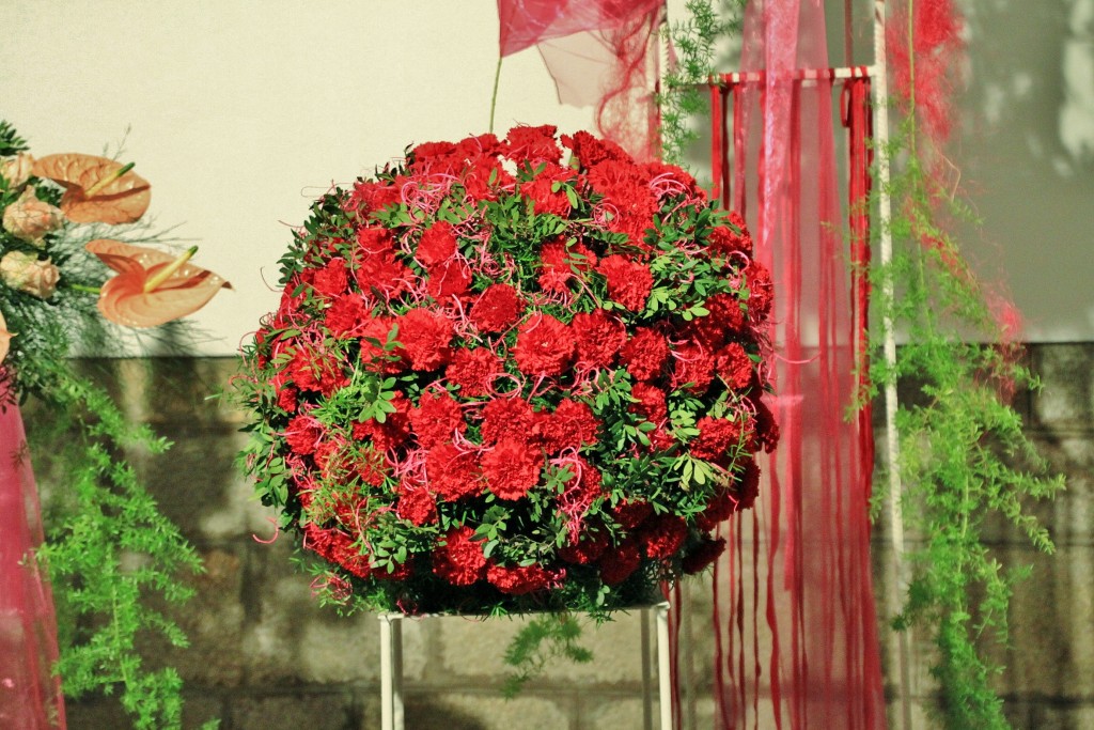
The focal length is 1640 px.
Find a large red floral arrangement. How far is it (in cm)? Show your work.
Position in the image: (511, 376)
Endpoints: (248, 460), (769, 298)
Size in pixels = √((769 - 248)² + (460 - 298)²) = 546 px
Real size ≈ 50.1 cm
Distance = focal length · real size / size in pixels = 1640 · 50.1 / 546 = 150.5 cm
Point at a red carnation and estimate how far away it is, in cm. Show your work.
Position in the image: (521, 578)
Endpoints: (486, 578), (563, 578)
Size in pixels = 563 - 486 = 77 px
Real size ≈ 7.1 cm
Distance = focal length · real size / size in pixels = 1640 · 7.1 / 77 = 151.2 cm
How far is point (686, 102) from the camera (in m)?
1.934
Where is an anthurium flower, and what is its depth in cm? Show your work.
Position in the image: (151, 283)
Endpoints: (88, 249), (230, 288)
Size in pixels = √((230 - 88)² + (288 - 249)²) = 147 px
Real size ≈ 16.7 cm
Distance = focal length · real size / size in pixels = 1640 · 16.7 / 147 = 186.3 cm
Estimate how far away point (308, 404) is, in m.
1.530
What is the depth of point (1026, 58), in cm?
211.9
